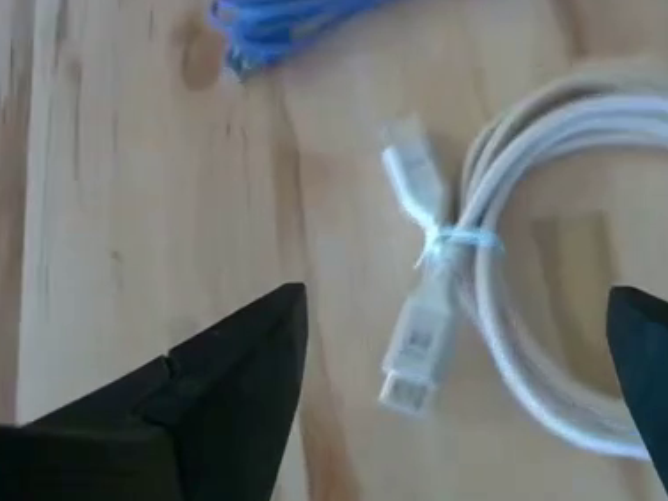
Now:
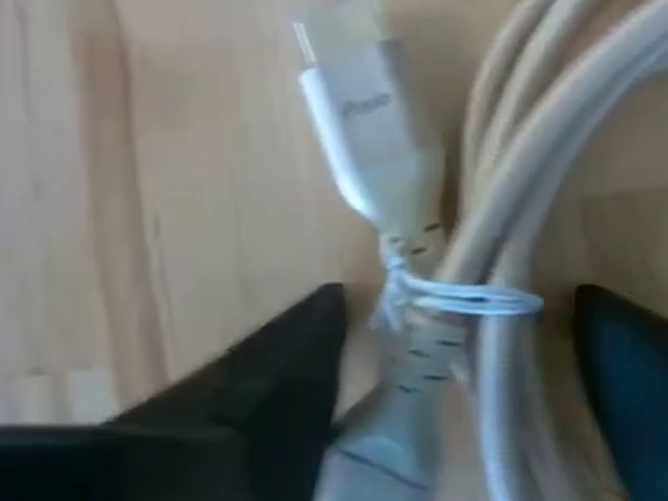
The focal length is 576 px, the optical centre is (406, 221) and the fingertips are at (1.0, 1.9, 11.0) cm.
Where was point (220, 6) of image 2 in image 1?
[344, 130]
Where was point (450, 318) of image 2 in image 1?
[461, 246]
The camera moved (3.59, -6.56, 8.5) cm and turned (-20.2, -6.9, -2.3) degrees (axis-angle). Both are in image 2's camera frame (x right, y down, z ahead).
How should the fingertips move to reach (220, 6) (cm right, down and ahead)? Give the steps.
Match in image 1: (344, 130)
Lens distortion: small
With the camera's turn undone = (344, 130) rotated by (20.2, 6.9, 2.3) degrees = (419, -101)
Parallax in x = 419 - 220 = 199 px
Pixels from centre = 419 - 406 = 13 px
Depth = (focal length · move right - pixels from centre · move ahead) / parallax = (576 · 3.59 - 13 · 8.5) / 199 = (2067.84 - 110.5) / 199 = 1957.34 / 199 = 9.8 cm
Right of the camera = (x - centre x) · depth / focal length = (220 - 406) · 9.8 / 576 = -3.2 cm
Down from the camera = (y - centre y) · depth / focal length = (6 - 221) · 9.8 / 576 = -3.7 cm
Offset = (right, down, depth) - fingertips = (-3.2, -3.7, 9.8) - (1.0, 1.9, 11.0) = (-4.2, -5.6, -1.2) cm
Is that point where the fingertips would close? no
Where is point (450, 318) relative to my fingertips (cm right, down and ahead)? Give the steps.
Match in image 1: (461, 246)
Lens distortion: small
With the camera's turn undone = (461, 246) rotated by (20.2, 6.9, 2.3) degrees = (541, 39)
Parallax in y = 39 - 318 = -279 px
Pixels from centre = 39 - 221 = -182 px
Depth = (focal length · move down - pixels from centre · move ahead) / parallax = (576 · (-6.56) - (-182) · 8.5) / (-279) = (-3778.56 - (-1547)) / (-279) = -2231.56 / (-279) = 8.0 cm
Right of the camera = (x - centre x) · depth / focal length = (450 - 406) · 8.0 / 576 = 0.6 cm
Down from the camera = (y - centre y) · depth / focal length = (318 - 221) · 8.0 / 576 = 1.3 cm
Offset = (right, down, depth) - fingertips = (0.6, 1.3, 8.0) - (1.0, 1.9, 11.0) = (-0.4, -0.6, -3.0) cm
Is that point where the fingertips would close? maybe
